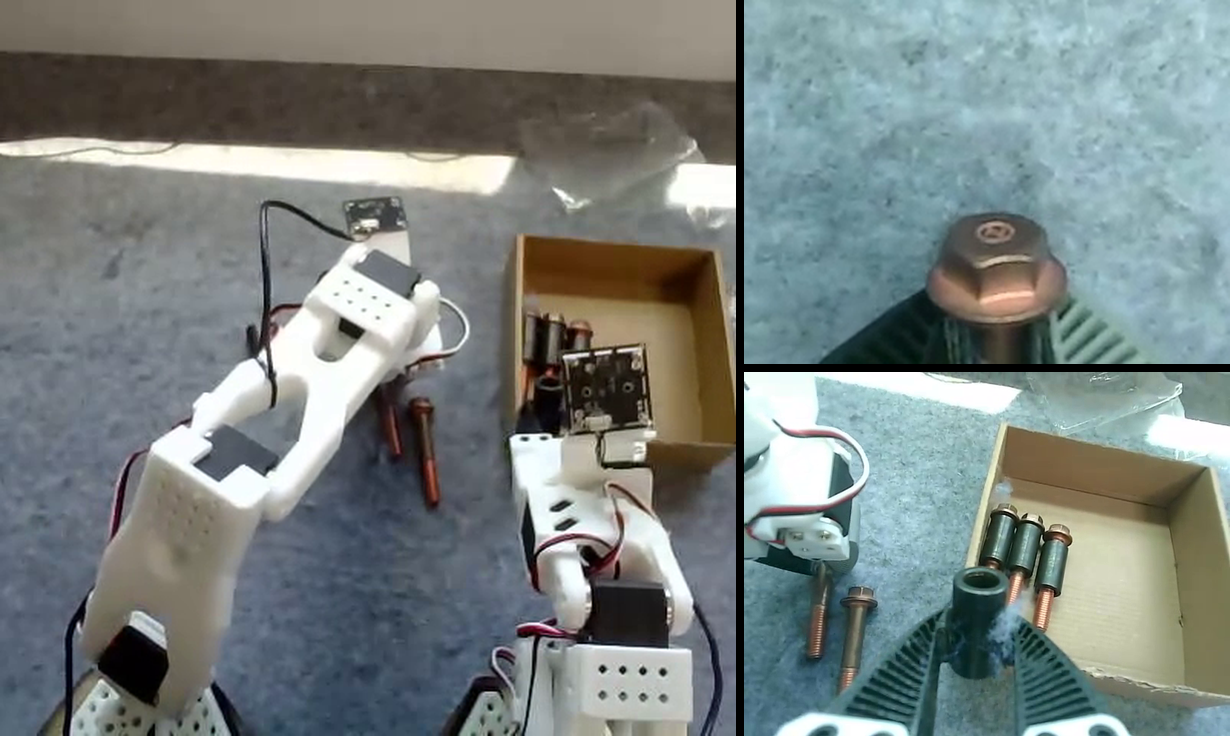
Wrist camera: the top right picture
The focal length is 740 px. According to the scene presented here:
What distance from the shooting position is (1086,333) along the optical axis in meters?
0.107

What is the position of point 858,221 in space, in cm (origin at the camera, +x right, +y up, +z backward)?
(-2.0, -0.6, -11.5)

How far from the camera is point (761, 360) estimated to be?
0.407ft

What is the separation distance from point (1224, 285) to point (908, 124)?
2.22 inches

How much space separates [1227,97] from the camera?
0.108 meters

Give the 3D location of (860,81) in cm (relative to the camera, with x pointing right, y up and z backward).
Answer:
(-1.8, 1.5, -10.8)

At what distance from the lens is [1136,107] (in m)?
0.109

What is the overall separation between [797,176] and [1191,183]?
0.060 metres

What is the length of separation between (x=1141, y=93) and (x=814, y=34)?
0.157 ft

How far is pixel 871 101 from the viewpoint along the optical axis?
4.29 inches

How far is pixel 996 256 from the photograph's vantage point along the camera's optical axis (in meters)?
0.103

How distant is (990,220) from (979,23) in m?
0.029

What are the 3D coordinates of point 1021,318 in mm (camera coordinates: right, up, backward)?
(5, -19, -103)

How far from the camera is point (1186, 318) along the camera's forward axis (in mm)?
121

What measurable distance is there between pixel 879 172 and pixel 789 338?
3.3 centimetres

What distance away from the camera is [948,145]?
111mm

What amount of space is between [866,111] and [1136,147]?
0.040m

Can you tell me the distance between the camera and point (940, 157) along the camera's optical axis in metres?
0.112
